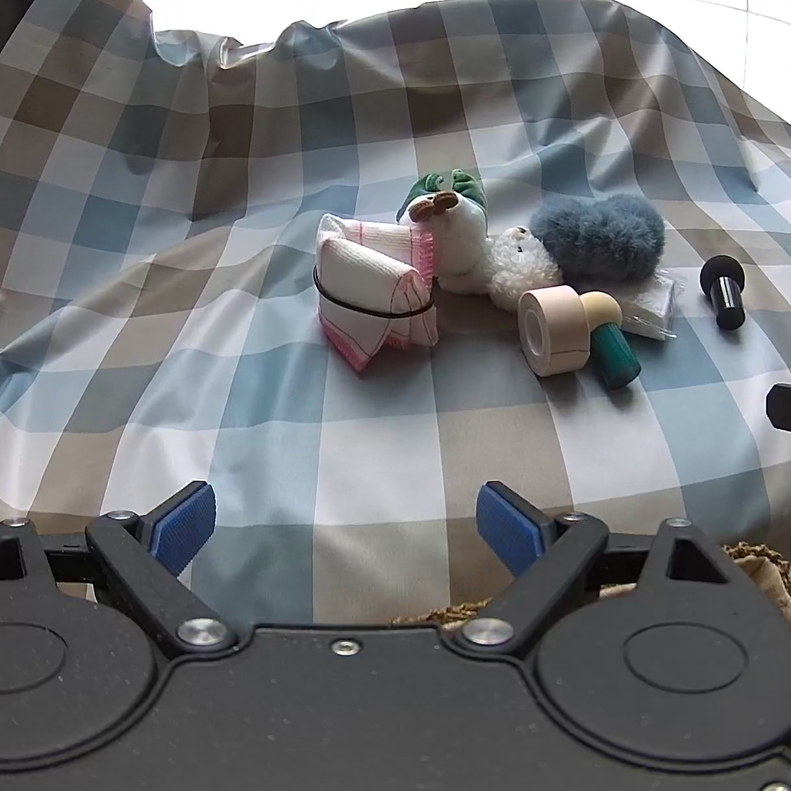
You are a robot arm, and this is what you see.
How wide is the banded white-and-pink towel from the gripper's point of view? I need it in cm. Tell me briefly. roughly 6.5 centimetres
Need depth of the banded white-and-pink towel from the camera. I need it in cm. Tell me briefly. 24.5 centimetres.
